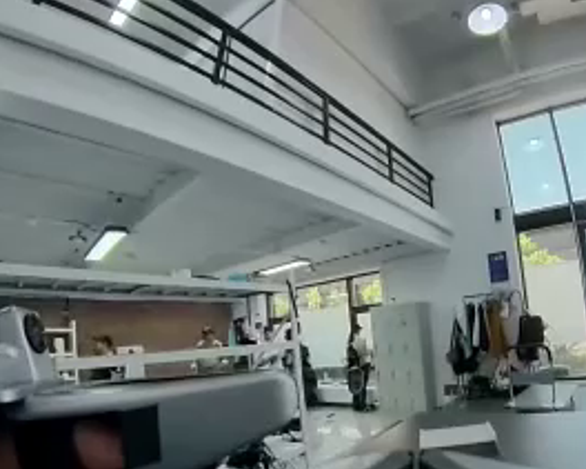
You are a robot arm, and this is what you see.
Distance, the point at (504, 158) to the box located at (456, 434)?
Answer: 5.40 metres.
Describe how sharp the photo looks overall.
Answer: soft and slightly blurry
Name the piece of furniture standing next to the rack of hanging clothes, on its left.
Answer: a pale locker cabinet
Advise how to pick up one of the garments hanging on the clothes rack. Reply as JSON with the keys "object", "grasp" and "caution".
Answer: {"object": "hanging garment", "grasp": "hold the hanger near its hook and lift it off the rail", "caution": "avoid snagging the neighbouring clothes"}
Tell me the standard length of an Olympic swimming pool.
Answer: An Olympic swimming pool is 50 metres long.
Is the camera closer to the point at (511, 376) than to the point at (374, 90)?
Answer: Yes.
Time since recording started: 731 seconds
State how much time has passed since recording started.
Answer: 731 seconds have passed since recording started.
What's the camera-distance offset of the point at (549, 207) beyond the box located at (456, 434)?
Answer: 3.32 metres.
